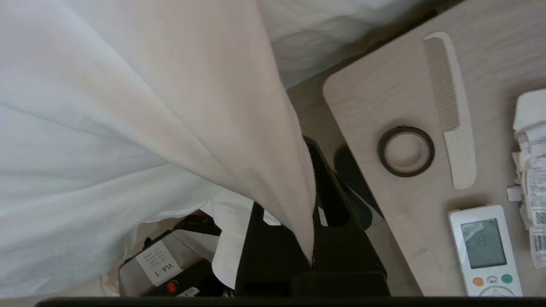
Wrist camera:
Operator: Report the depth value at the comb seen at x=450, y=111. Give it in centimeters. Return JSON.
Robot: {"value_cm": 31.2}
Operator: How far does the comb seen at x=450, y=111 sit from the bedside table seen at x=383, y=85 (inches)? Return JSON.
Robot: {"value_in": 3.2}
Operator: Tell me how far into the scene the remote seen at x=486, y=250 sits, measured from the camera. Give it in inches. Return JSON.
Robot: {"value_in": 13.1}
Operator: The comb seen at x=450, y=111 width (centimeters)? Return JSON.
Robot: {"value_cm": 3.3}
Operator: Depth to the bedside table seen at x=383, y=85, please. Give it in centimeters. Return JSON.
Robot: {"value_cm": 31.8}
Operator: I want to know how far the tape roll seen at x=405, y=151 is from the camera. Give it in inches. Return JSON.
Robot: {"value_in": 12.8}
